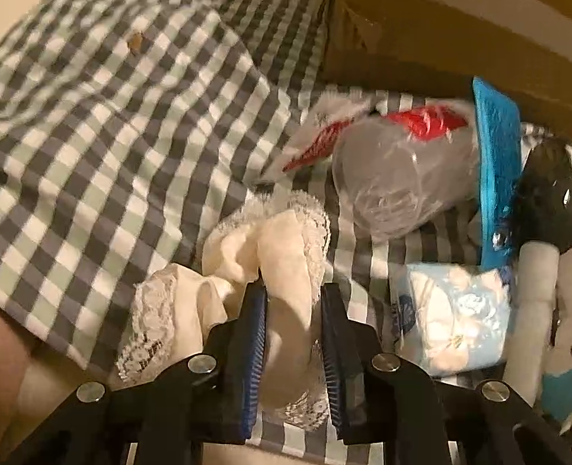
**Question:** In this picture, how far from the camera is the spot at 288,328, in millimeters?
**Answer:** 115 mm

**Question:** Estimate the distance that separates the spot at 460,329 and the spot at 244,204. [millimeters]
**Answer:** 114 mm

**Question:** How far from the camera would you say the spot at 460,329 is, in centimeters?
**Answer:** 14.7 cm

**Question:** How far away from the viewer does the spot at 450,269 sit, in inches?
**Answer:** 6.3 in

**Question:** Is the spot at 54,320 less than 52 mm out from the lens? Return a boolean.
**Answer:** False

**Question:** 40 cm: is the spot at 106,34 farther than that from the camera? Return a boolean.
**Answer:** False

